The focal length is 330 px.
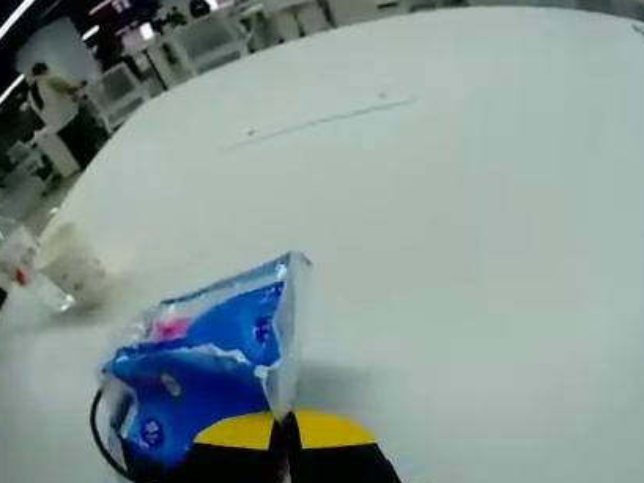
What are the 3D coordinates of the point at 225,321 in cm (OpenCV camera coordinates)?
(-3.9, 3.3, 13.0)

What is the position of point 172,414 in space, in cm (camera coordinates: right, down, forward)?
(-7.3, 8.8, 14.0)

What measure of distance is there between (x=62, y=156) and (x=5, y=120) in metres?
1.63

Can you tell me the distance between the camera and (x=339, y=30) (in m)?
0.81

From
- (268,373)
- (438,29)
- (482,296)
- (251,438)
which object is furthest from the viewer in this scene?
(438,29)

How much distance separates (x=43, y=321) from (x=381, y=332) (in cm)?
42.7

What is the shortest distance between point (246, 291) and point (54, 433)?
0.28 meters

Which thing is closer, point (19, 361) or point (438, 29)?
point (19, 361)

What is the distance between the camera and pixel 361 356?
0.20 meters

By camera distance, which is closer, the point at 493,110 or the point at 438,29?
the point at 493,110

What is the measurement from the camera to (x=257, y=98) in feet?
1.89

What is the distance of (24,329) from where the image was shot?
327mm

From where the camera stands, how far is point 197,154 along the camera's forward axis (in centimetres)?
48.3

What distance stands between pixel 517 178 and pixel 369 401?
23.0 centimetres

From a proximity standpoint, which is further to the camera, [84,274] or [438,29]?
[438,29]

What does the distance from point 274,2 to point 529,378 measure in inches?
109.37

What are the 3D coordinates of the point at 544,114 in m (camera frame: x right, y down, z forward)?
(0.274, -0.154, 0.321)

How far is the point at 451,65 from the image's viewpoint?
18.31 inches

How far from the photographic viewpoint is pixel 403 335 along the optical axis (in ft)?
0.67

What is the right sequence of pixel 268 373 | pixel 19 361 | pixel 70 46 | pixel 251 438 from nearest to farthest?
pixel 251 438
pixel 268 373
pixel 19 361
pixel 70 46

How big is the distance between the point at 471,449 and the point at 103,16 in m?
3.78

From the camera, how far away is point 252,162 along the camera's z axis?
0.41m

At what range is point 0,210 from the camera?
119.27 inches
